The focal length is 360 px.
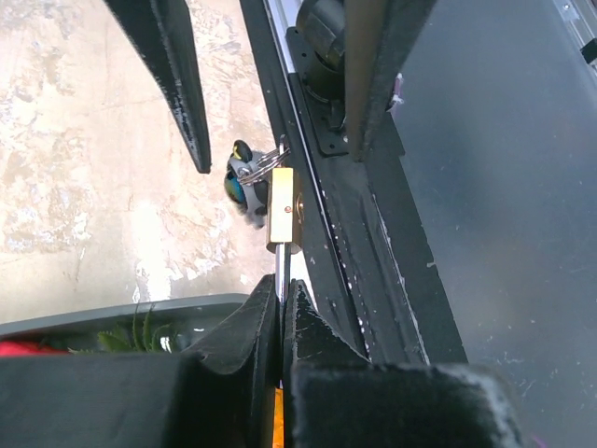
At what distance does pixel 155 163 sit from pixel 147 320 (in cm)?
19.3

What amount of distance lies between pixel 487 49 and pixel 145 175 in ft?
1.769

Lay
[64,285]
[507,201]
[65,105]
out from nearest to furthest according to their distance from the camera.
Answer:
[64,285]
[65,105]
[507,201]

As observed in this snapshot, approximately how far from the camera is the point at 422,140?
486 mm

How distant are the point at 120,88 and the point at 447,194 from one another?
1.398 ft

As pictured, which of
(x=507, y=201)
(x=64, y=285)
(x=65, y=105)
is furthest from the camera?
(x=507, y=201)

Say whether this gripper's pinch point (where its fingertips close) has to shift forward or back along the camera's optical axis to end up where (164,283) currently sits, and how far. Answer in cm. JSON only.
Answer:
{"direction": "forward", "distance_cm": 22.8}

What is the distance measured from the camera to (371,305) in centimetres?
40.7

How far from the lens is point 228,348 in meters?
0.079

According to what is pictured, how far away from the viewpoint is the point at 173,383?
1.25 inches

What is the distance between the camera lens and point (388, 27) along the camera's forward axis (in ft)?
0.338

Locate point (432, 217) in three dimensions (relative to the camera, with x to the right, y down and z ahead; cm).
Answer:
(16.0, -1.2, 45.3)

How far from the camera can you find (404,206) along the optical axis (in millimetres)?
450

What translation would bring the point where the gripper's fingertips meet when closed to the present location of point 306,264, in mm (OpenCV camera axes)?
(10, 18, 264)

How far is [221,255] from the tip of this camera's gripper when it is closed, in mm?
262

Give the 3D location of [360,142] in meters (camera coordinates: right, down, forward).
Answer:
(0.023, -0.035, 0.152)

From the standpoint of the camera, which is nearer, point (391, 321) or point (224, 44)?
point (391, 321)

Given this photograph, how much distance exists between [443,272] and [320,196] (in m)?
0.172

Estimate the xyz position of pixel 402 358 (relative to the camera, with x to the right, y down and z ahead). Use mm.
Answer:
(107, 144, 394)

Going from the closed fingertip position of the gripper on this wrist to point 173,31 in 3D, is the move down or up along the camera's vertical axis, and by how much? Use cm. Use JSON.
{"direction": "up", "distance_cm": 8.4}

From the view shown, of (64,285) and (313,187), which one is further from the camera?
(313,187)

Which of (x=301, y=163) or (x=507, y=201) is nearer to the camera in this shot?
(x=301, y=163)

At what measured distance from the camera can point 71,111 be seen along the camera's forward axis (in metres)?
0.414

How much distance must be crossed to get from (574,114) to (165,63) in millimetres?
652

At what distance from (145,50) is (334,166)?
0.355 m

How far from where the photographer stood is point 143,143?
0.419m

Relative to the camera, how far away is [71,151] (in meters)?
0.400
